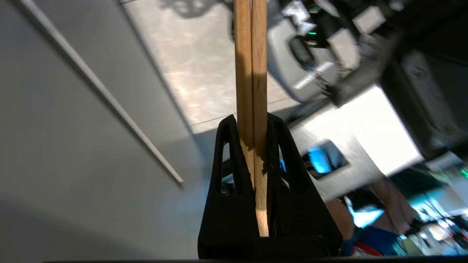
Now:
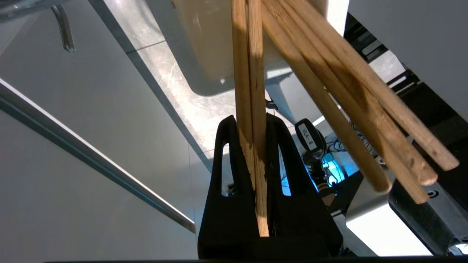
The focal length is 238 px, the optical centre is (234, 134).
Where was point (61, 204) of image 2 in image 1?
[46, 97]
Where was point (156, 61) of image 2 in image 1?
[145, 16]
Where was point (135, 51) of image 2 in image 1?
[123, 2]
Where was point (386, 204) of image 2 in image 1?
[375, 85]
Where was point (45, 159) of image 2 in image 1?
[30, 48]
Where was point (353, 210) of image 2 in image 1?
[344, 98]
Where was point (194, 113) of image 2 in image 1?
[181, 79]
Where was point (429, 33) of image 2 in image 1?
out of view
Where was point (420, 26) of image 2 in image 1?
out of view
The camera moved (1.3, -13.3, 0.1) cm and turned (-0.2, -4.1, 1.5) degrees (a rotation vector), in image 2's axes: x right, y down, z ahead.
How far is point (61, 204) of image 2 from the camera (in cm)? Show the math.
In image 1: (46, 97)
Lens distortion: small
Without the rotation = (46, 97) rotated by (0.2, 4.1, -1.5) degrees = (71, 103)
Disparity in y = 103 - 204 = -101 px
Pixels from centre = 103 - 134 = -31 px
Depth = (focal length × move down - pixels from centre × move ahead) / disparity = (238 × (-13.3) - (-31) × 0.1) / (-101) = (-3165.4 - (-3.1)) / (-101) = -3162.3 / (-101) = 31.3 cm
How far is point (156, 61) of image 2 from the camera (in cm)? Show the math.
In image 1: (145, 16)
Lens distortion: small
Without the rotation = (145, 16) rotated by (0.2, 4.1, -1.5) degrees = (161, 20)
Disparity in y = 20 - 61 = -41 px
Pixels from centre = 20 - 134 = -114 px
Depth = (focal length × move down - pixels from centre × move ahead) / disparity = (238 × (-13.3) - (-114) × 0.1) / (-41) = (-3165.4 - (-11.4)) / (-41) = -3154 / (-41) = 76.9 cm
